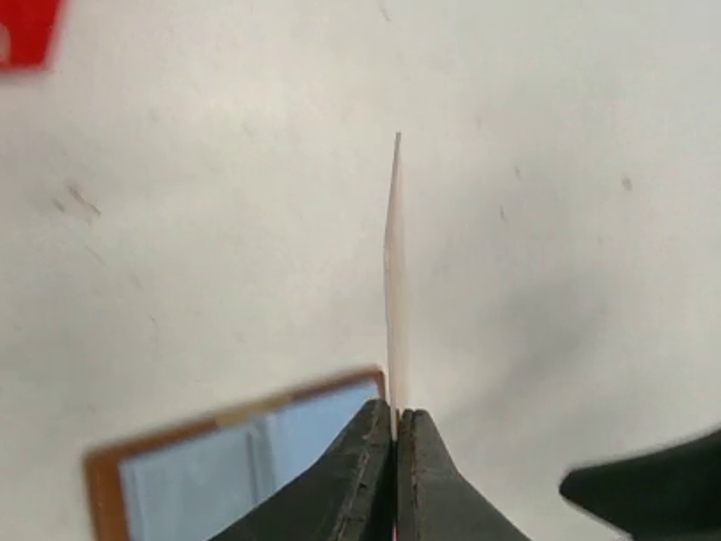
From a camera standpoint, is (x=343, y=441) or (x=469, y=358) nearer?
(x=343, y=441)

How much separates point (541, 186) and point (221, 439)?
0.877 ft

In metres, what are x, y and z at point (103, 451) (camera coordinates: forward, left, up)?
(0.314, 0.104, -0.074)

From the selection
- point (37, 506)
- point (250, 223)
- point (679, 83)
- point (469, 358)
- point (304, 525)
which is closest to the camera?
point (304, 525)

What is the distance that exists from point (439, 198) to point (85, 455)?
0.228 metres

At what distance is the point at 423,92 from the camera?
16.51 inches

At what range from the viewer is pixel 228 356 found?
13.79 inches

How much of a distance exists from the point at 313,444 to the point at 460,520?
0.956ft

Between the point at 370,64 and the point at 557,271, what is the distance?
202mm

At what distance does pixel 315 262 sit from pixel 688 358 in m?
0.419

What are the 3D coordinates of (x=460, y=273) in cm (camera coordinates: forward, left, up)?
(44.8, -5.9, -0.2)

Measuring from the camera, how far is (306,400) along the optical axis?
0.380 meters

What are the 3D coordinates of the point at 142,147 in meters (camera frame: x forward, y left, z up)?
(0.320, 0.087, 0.049)

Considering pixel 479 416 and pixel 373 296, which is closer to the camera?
pixel 373 296

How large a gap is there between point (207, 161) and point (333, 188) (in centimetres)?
6.9

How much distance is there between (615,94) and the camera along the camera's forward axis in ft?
1.780

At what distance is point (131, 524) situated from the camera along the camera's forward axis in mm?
316

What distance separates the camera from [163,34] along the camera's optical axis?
0.323 m

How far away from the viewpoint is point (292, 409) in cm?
36.8

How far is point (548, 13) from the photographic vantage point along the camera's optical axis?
488 mm

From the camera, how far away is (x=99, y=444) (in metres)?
0.313

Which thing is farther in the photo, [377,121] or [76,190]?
[377,121]

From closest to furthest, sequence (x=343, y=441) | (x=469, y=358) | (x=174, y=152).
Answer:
(x=343, y=441) → (x=174, y=152) → (x=469, y=358)
